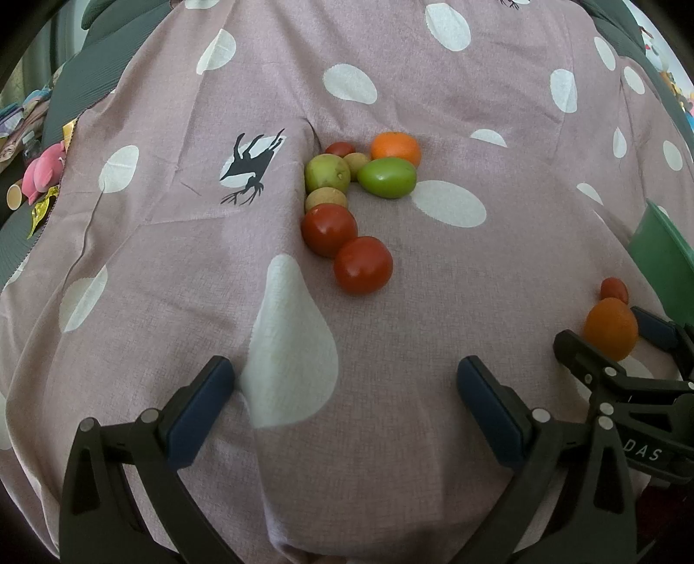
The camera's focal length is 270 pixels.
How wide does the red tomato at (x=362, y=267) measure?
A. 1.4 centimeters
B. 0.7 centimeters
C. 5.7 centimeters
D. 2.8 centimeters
D.

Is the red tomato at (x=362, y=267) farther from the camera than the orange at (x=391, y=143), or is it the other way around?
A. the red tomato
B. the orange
B.

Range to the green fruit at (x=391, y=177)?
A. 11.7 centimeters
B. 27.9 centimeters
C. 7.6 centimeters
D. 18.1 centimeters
D.

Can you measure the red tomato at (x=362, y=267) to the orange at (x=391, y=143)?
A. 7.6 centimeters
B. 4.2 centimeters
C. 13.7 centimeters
C.

